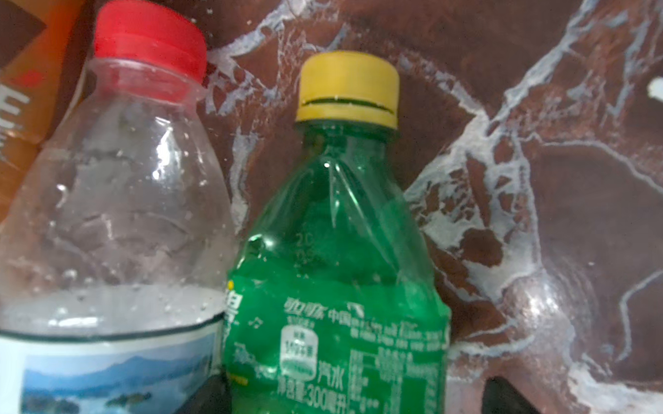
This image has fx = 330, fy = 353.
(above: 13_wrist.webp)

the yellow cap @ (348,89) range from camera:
88 millimetres
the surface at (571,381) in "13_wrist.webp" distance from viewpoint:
108 millimetres
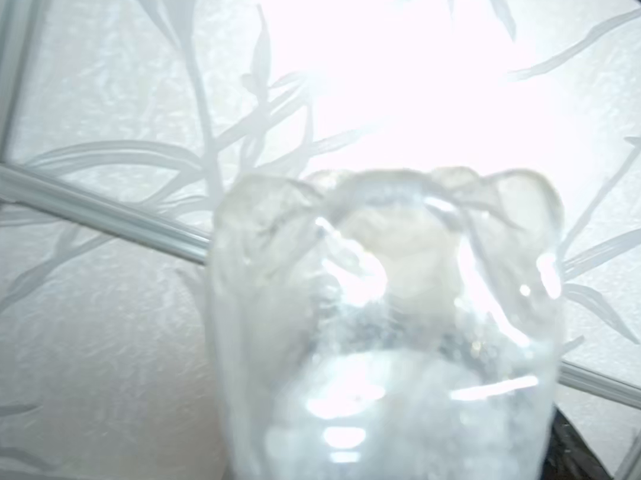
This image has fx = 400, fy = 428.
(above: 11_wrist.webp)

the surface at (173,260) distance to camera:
584 millimetres
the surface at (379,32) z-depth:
524 millimetres
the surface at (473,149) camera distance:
576 millimetres
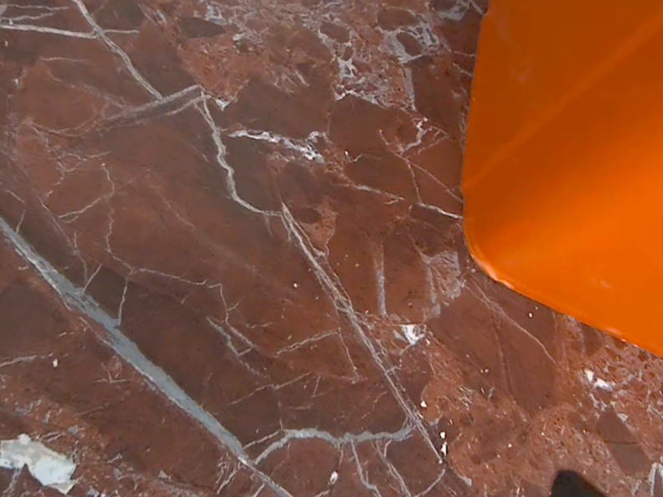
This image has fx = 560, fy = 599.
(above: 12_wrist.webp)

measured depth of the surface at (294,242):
299 millimetres
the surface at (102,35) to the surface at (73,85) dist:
37 millimetres
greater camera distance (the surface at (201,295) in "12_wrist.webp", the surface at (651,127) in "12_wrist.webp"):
The surface at (201,295) in "12_wrist.webp"
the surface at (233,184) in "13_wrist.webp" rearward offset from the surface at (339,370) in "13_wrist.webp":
51 millimetres
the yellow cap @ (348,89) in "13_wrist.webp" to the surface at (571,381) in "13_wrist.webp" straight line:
115 millimetres
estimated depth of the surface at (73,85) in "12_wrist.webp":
280 millimetres
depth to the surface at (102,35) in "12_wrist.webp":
296 millimetres
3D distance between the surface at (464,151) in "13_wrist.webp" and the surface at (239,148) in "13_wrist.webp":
83 millimetres
